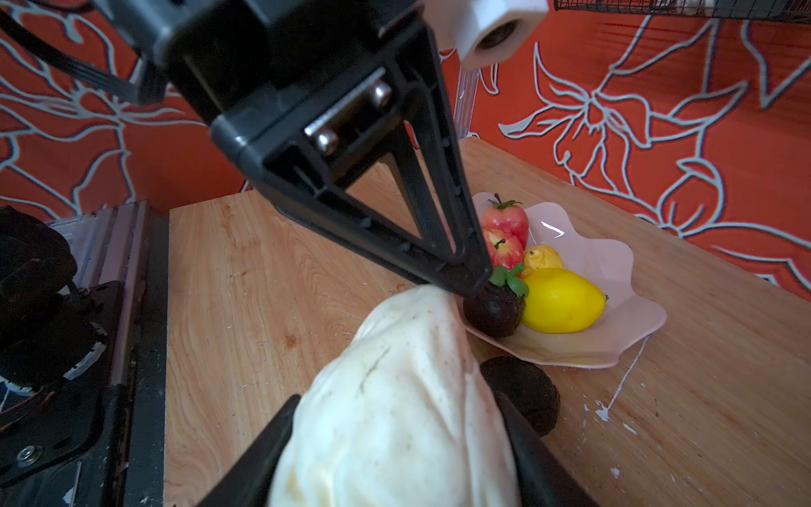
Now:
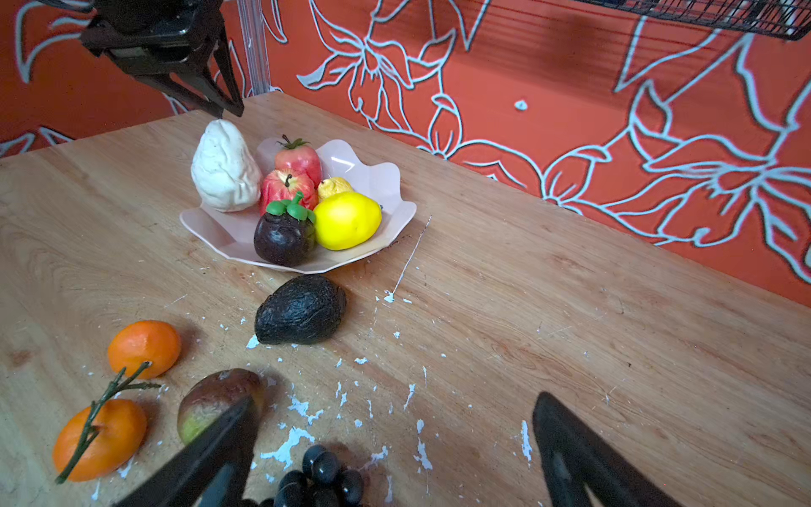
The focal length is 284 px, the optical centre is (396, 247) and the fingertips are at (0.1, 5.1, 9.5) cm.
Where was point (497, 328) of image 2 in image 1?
out of view
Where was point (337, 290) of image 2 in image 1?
[554, 391]
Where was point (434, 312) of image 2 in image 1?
[673, 464]
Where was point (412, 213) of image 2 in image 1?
[661, 321]
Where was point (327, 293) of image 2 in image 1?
[547, 393]
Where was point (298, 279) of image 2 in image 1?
[509, 361]
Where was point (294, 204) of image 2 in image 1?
[513, 276]
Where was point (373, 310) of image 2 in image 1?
[581, 422]
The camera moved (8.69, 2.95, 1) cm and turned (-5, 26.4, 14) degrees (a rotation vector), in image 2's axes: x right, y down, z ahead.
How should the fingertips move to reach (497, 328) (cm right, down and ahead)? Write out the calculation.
In image 1: out of view, so can't triangulate
Depth ~ 32.0 cm
Right of the camera ~ 11.3 cm
Down from the camera ~ 8.5 cm
Offset = (right, down, depth) - fingertips = (11.3, 8.5, 32.0) - (0.1, 5.1, 9.5) = (11.2, 3.4, 22.5) cm
Between the fingers? no
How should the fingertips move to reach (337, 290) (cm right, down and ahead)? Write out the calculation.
In image 1: (554, 391)
Lens distortion: small
With the camera's turn undone = (554, 391) rotated by (5, -26.4, -14) degrees = (429, 323)
Parallax in x = 429 - 337 = 92 px
Pixels from centre = 429 - 396 = 33 px
Depth = (focal length * move right - pixels from centre * move ahead) / parallax = (284 * 8.69 - 33 * 1) / 92 = (2467.96 - 33) / 92 = 2434.96 / 92 = 26.5 cm
Right of the camera ~ -5.5 cm
Down from the camera ~ 3.7 cm
Offset = (right, down, depth) - fingertips = (-5.5, 3.7, 26.5) - (0.1, 5.1, 9.5) = (-5.6, -1.4, 17.0) cm
Between the fingers? no
